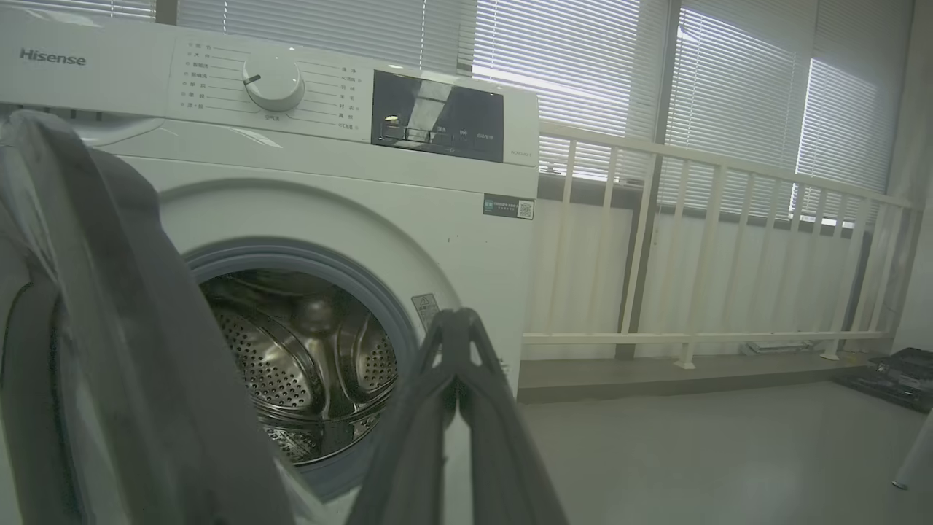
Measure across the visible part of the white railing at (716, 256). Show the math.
Physical size ≈ 73.5 cm
Edge pixels: (704, 342), (731, 157)
Apparent size = √((731 − 704)² + (342 − 157)²) = 187 px
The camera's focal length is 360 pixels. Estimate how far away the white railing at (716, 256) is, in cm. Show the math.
Depth = focal length × physical size ÷ apparent size = 360 × 73.5 ÷ 187 = 141.5 cm
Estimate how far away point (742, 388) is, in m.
1.430
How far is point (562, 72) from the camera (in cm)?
131.2
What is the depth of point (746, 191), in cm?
141.9
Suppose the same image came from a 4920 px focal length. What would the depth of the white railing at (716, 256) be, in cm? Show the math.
Depth = focal length × physical size ÷ apparent size = 4920 × 73.5 ÷ 187 = 1933.8 cm
